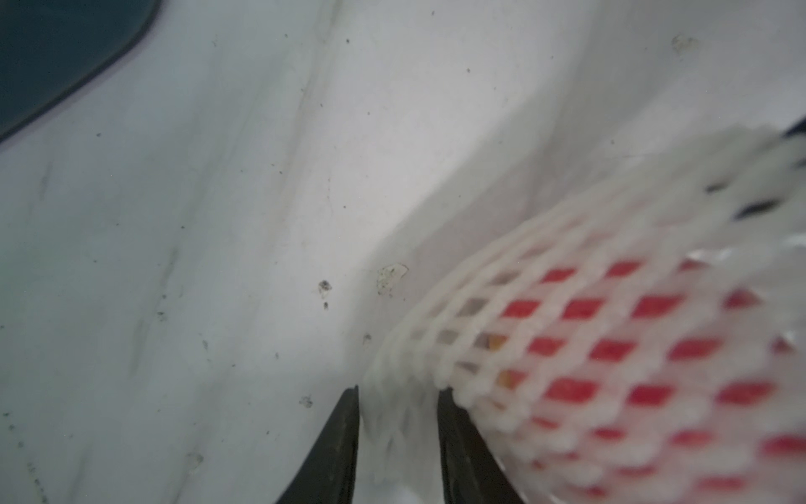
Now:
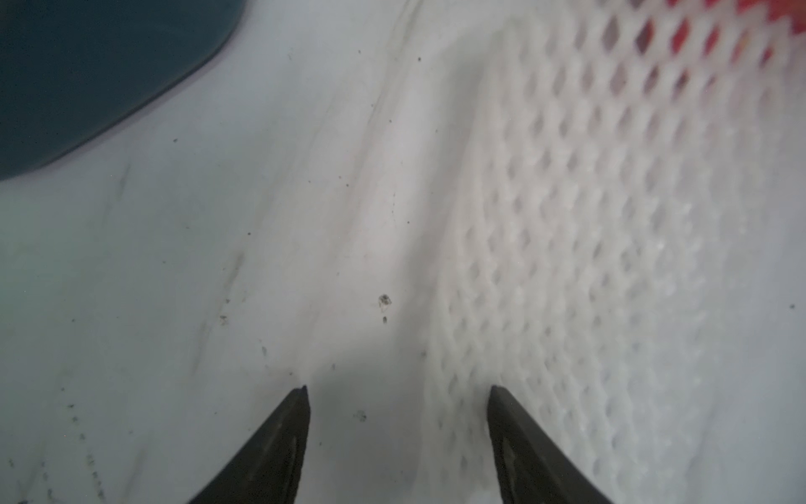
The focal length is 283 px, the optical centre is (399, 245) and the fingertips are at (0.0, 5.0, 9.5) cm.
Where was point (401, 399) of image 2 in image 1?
[347, 382]
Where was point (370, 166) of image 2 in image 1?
[303, 151]
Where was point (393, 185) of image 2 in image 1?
[328, 170]
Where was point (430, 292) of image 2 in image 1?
[370, 276]
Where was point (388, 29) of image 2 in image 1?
[314, 10]
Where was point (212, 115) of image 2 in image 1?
[135, 107]
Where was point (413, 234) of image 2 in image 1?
[350, 218]
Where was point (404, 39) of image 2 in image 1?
[331, 20]
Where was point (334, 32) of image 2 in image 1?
[259, 16]
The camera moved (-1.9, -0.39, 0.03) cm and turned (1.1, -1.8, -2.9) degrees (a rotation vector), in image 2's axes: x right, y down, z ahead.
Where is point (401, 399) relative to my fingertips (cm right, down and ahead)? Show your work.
In image 1: (347, 382)
Lens distortion: small
Corrected for the turn = (347, 382) rotated by (-1.1, 1.8, 2.9) degrees = (349, 385)
Shift in x = 349 − 401 = -52 px
Pixels from centre = 349 − 399 = -50 px
Depth = (focal length × move right − pixels from centre × move ahead) / shift = (283 × (-1.9) − (-50) × 0.03) / (-52) = (-537.7 − (-1.5)) / (-52) = -536.2 / (-52) = 10.3 cm
Right of the camera ≈ 0.1 cm
Down from the camera ≈ 5.3 cm
Offset = (right, down, depth) − fingertips = (0.1, 5.3, 10.3) − (0.0, 5.0, 9.5) = (0.1, 0.3, 0.8) cm
Is that point where the fingertips would close? maybe
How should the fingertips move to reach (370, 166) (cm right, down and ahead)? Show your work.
In image 1: (303, 151)
Lens distortion: small
Corrected for the turn = (303, 151) rotated by (-1.1, 1.8, 2.9) degrees = (318, 153)
Shift in x = 318 − 370 = -52 px
Pixels from centre = 318 − 399 = -81 px
Depth = (focal length × move right − pixels from centre × move ahead) / shift = (283 × (-1.9) − (-81) × 0.03) / (-52) = (-537.7 − (-2.43)) / (-52) = -535.27 / (-52) = 10.3 cm
Right of the camera ≈ -1.0 cm
Down from the camera ≈ -2.7 cm
Offset = (right, down, depth) − fingertips = (-1.0, -2.7, 10.3) − (0.0, 5.0, 9.5) = (-1.0, -7.7, 0.8) cm
Is that point where the fingertips would close? no
